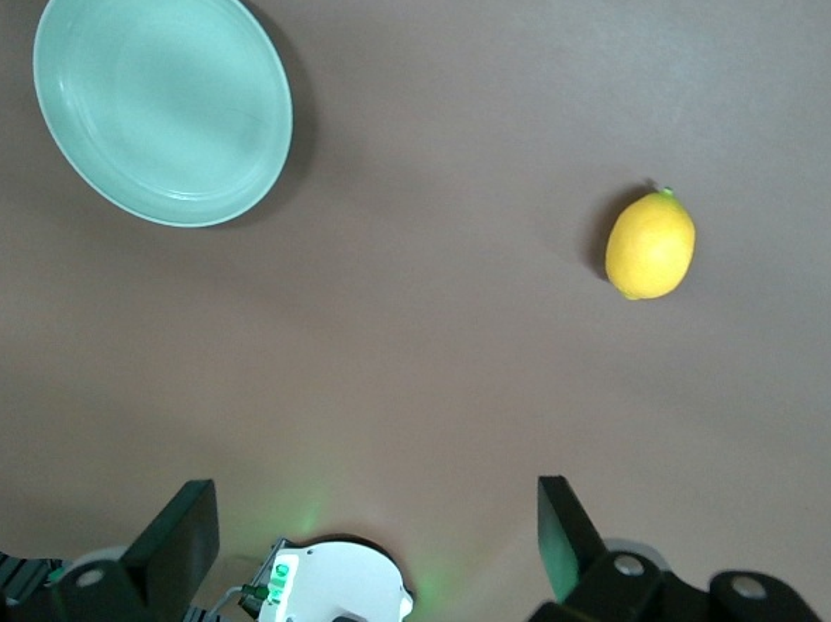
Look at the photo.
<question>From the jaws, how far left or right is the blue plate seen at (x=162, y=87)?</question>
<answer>Left by 18.6 cm.</answer>
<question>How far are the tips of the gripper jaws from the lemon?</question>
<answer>32.8 cm.</answer>
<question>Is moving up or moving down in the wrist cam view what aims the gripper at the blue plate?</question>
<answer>Up.</answer>
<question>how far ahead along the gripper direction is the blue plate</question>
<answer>29.0 cm.</answer>
